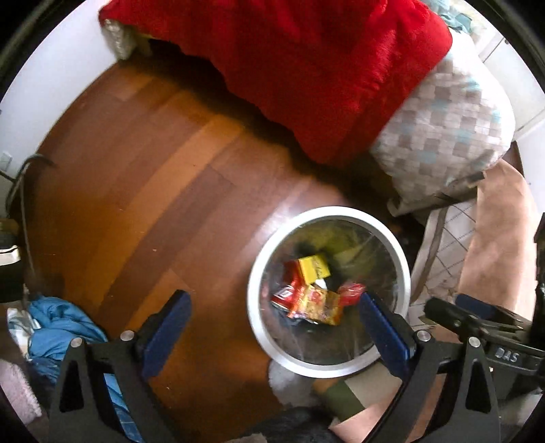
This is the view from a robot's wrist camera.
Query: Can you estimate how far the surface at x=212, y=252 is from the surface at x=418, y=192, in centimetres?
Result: 52.1
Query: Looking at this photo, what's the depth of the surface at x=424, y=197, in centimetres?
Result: 36.6
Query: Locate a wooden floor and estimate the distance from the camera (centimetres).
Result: x=136, y=191, 54.1 centimetres
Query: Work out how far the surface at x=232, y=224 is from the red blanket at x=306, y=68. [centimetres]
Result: 42.3
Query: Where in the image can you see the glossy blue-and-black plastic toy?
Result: no glossy blue-and-black plastic toy in this image
